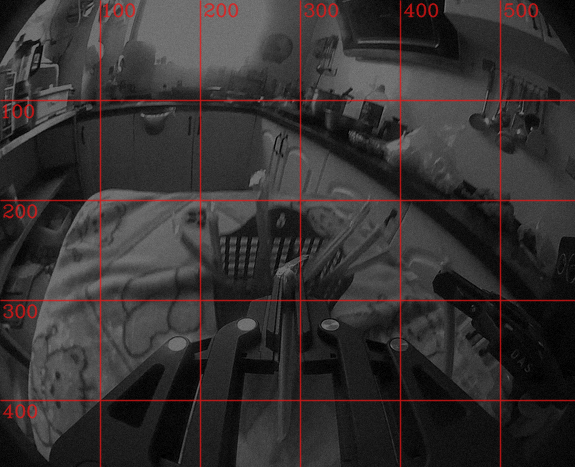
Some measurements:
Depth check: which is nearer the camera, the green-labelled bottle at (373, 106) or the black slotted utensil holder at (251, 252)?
black slotted utensil holder
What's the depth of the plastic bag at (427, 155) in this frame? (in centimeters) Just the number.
54.7
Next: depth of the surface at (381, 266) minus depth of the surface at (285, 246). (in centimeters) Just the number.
16.9
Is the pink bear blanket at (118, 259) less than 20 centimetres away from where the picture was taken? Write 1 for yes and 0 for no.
0
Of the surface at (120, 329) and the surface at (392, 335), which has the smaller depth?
surface at (120, 329)
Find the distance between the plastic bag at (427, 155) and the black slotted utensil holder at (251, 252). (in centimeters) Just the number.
59.2
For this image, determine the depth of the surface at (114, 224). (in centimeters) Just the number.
39.8
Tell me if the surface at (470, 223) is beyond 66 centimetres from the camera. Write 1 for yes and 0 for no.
0
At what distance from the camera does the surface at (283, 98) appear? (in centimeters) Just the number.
153.0
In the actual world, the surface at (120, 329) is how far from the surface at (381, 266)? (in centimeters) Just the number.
53.3
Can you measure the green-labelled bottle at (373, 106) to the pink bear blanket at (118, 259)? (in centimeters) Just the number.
127.2
